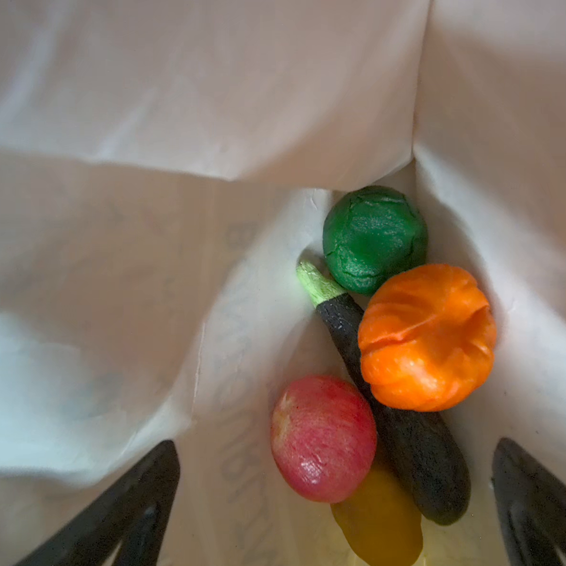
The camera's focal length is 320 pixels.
Drag the orange pumpkin horizontally toward the nearest side edge of the frame. Which of its sides is at the back, right or left? -> left
Which object has less sideways clearance from the picture's left border, the orange pumpkin or the red apple? -> the red apple
In pixel coordinates with the origin at the top-left and y increasing downward, which has the larger y value: the red apple or the orange pumpkin? -> the red apple
